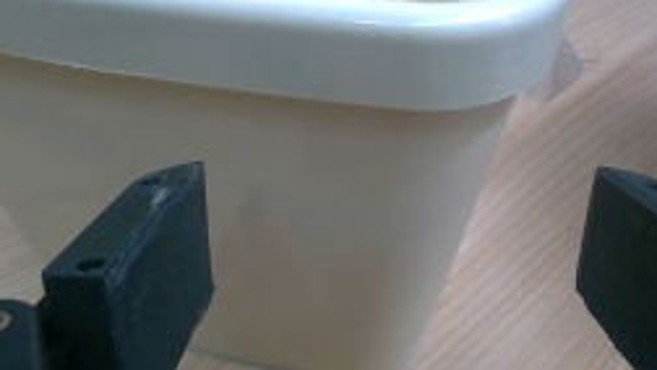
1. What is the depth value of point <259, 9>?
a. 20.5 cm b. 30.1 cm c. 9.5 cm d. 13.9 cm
c
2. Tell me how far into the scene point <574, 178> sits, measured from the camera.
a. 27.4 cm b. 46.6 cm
a
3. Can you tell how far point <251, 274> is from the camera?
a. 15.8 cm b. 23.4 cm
a
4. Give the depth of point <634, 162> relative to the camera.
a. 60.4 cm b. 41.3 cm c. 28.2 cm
c
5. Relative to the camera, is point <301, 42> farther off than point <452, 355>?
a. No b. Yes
a
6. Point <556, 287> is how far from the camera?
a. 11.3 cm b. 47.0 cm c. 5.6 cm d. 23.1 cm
d
